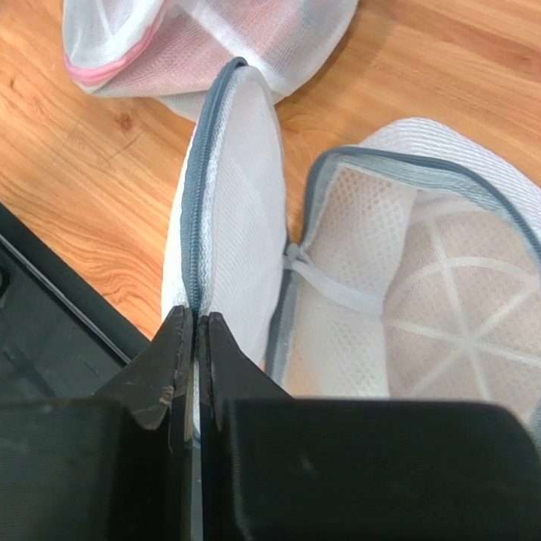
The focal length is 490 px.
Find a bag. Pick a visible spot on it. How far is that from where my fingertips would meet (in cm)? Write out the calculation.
Where the fingertips would meet: at (198, 324), depth: about 14.9 cm
Bag: at (148, 47), depth: about 26.3 cm
Ahead = object depth - fingertip depth = 26.3 - 14.9 = 11.4 cm
Right of the fingertips: about -2.8 cm
Down from the fingertips: about -13.7 cm
Distance = sqrt(ahead^2 + right^2 + down^2) = sqrt(11.4^2 + (-2.8)^2 + (-13.7)^2) = 18.0 cm
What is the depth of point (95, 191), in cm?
37.5
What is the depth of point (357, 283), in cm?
27.5
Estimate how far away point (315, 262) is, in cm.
28.0
